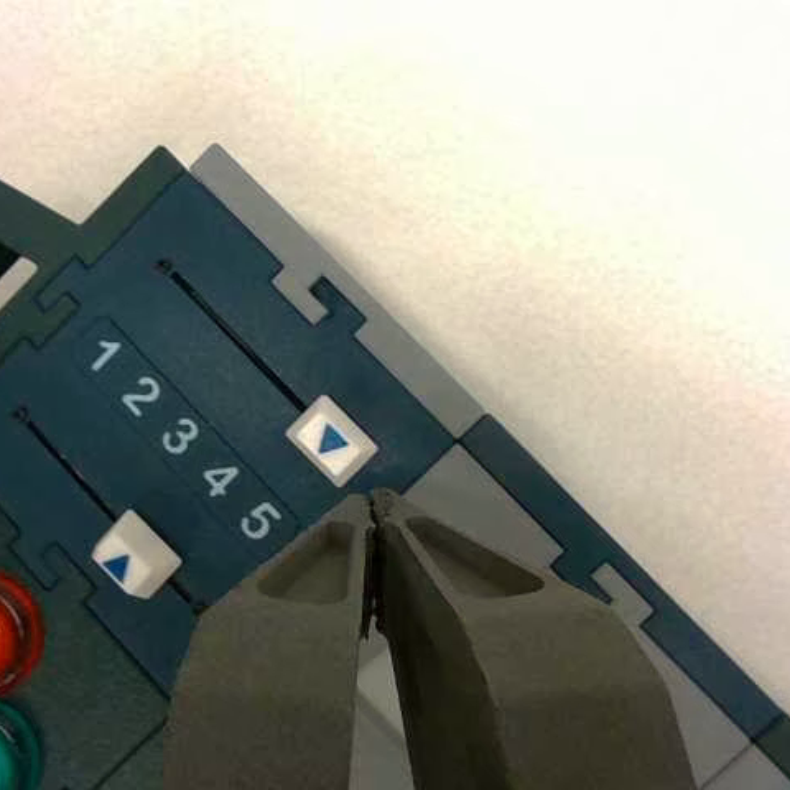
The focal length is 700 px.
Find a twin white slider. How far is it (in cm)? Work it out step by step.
Location: (134, 558)
Edge pixels: (108, 530), (163, 584)
Size in pixels = sqrt((163 - 108)^2 + (584 - 530)^2) = 77 px
Real size: about 1.9 cm
Distance from the camera = focal length * real size / size in pixels = 700 * 1.9 / 77 = 17.3 cm
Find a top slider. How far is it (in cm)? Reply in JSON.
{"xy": [329, 438], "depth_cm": 16.9}
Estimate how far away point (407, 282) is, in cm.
26.5
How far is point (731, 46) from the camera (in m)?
0.26
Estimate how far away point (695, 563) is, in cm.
25.1
